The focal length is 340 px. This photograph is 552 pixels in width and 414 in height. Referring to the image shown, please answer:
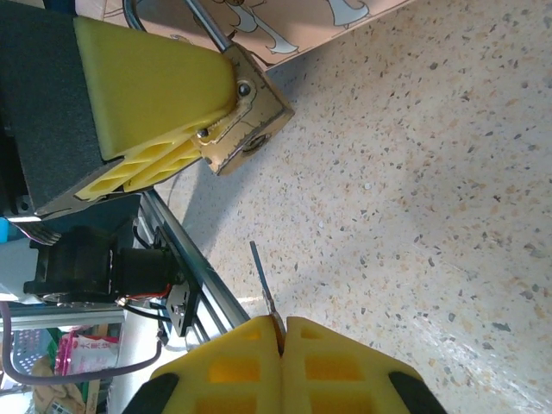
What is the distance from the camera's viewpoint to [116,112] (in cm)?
8.4

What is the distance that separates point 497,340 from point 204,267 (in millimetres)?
292

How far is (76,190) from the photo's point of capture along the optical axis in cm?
9.6

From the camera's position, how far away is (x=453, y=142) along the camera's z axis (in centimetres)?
13.9

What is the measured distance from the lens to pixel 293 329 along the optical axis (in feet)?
0.269

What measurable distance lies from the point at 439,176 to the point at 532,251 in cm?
4.5

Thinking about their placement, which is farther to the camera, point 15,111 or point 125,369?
point 125,369

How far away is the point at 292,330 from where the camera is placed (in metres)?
0.081

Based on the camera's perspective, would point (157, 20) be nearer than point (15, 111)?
No

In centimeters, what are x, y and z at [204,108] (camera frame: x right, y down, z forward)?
(-2.0, -2.8, 9.1)

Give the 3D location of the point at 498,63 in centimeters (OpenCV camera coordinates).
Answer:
(8.4, -5.6, 12.7)

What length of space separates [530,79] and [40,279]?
1.379ft

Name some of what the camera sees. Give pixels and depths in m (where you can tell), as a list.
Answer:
- key (266, 286)
- tabletop (414, 173): 0.153 m

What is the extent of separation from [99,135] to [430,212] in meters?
0.127

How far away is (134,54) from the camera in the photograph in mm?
84

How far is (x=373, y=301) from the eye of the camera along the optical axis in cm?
16.6

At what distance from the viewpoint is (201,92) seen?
0.296 feet

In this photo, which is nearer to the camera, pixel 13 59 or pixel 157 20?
pixel 13 59
